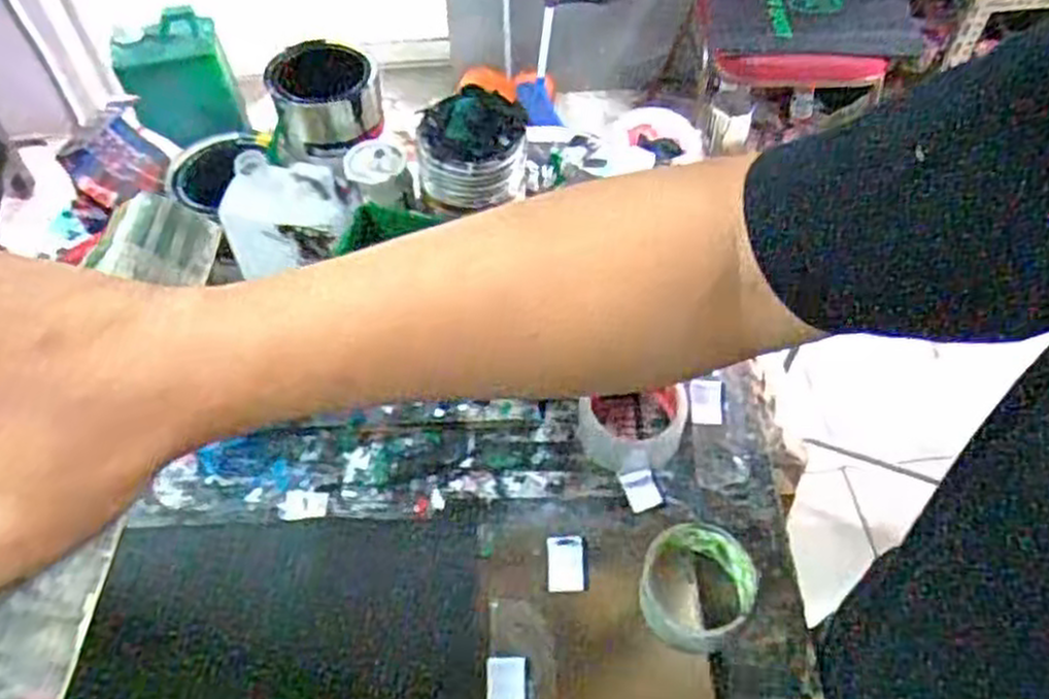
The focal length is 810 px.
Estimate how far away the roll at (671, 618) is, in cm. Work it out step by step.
Opposite edges: (698, 522), (698, 653)
Physical span ~ 10.1 cm
Span in the image = 653 - 522 = 131 px
Distance = focal length * physical span / span in the image = 810 * 10.1 / 131 = 62.5 cm
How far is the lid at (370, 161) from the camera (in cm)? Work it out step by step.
Opposite edges: (342, 162), (407, 162)
Physical span ~ 6.4 cm
Span in the image = 407 - 342 = 65 px
Distance = focal length * physical span / span in the image = 810 * 6.4 / 65 = 79.8 cm
